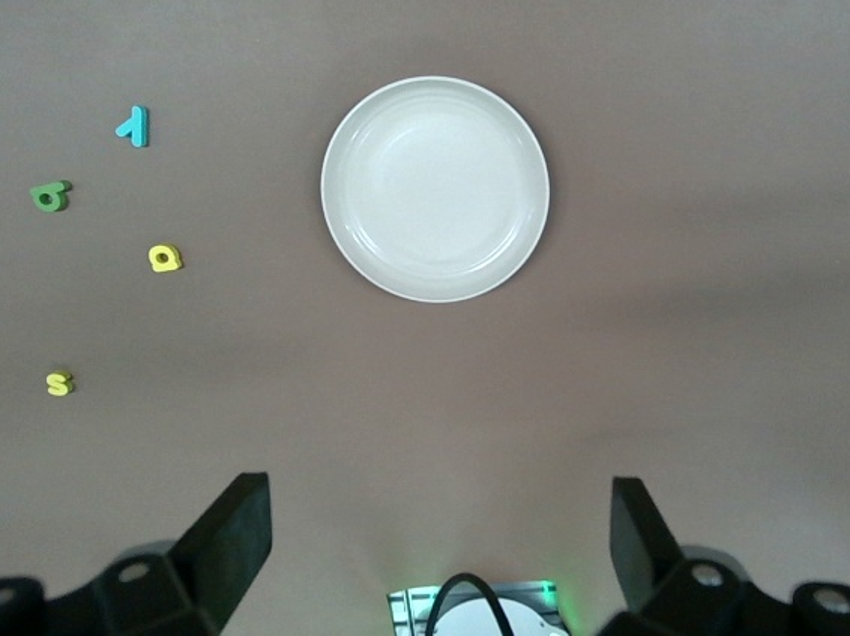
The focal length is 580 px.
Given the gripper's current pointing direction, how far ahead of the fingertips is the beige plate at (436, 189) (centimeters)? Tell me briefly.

Looks like 37.6 cm.

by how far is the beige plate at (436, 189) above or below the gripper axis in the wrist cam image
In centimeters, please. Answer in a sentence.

Go 9.7 cm up.

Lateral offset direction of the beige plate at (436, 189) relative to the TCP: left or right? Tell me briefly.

My answer: left.

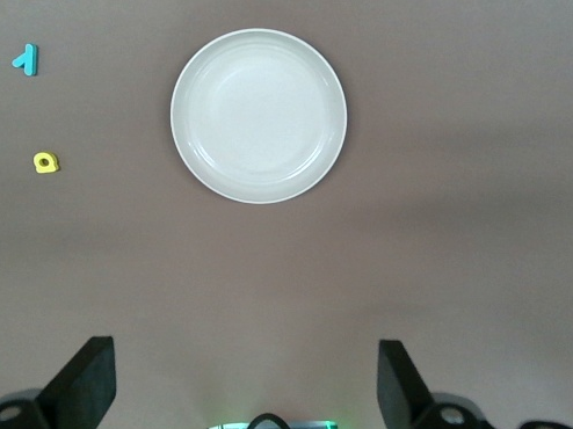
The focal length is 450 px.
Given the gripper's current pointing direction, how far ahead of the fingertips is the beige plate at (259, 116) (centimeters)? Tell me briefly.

Looks like 37.6 cm.

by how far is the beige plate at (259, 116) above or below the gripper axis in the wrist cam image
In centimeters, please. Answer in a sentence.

Go 9.8 cm up.

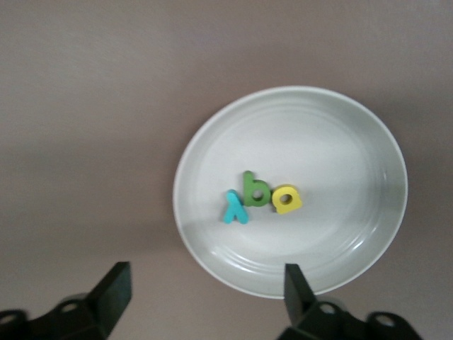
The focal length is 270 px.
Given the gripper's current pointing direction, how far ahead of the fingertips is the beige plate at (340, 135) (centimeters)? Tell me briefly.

Looks like 7.7 cm.

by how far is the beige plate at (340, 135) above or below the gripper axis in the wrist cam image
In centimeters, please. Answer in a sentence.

Go 8.1 cm up.

